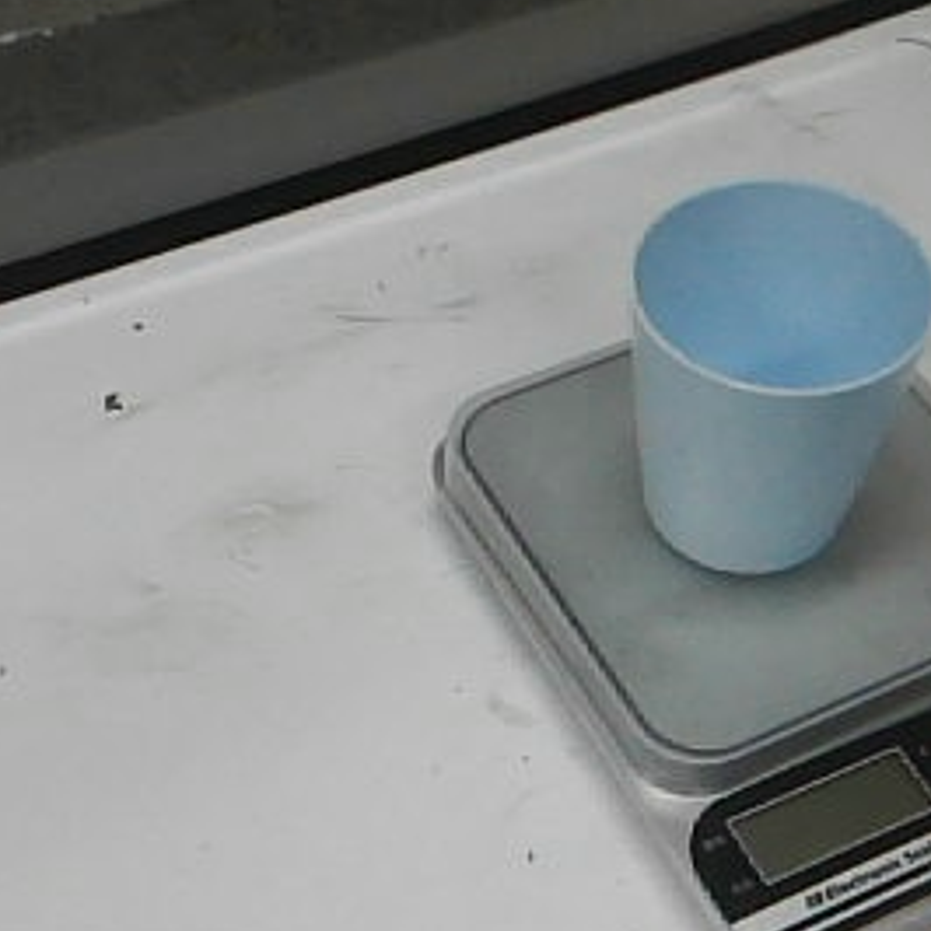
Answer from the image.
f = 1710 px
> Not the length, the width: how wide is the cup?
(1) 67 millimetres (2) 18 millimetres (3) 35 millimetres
(1) 67 millimetres
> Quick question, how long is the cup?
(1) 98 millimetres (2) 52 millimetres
(1) 98 millimetres
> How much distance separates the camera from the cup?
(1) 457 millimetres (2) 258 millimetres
(1) 457 millimetres
